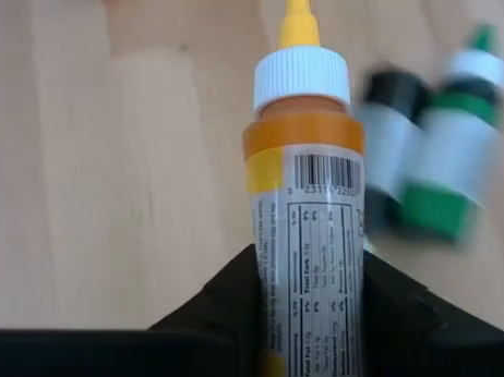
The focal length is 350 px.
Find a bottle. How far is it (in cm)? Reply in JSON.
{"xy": [304, 136], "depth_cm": 7.9}
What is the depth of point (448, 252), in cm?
18.6
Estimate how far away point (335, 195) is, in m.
0.079
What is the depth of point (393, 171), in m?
0.163
